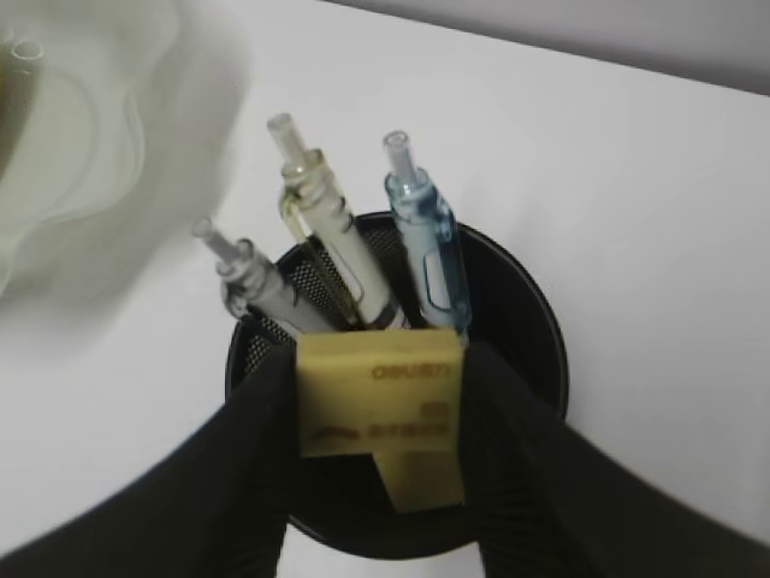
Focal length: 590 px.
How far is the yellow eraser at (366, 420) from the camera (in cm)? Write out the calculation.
Real size ~ 3.1 cm
Endpoints: (298, 420), (458, 420)
Size in the image = 458 - 298 = 160 px
Depth = focal length * real size / size in the image = 590 * 3.1 / 160 = 11.4 cm
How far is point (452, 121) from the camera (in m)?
0.254
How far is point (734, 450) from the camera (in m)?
0.208
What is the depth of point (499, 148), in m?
0.248
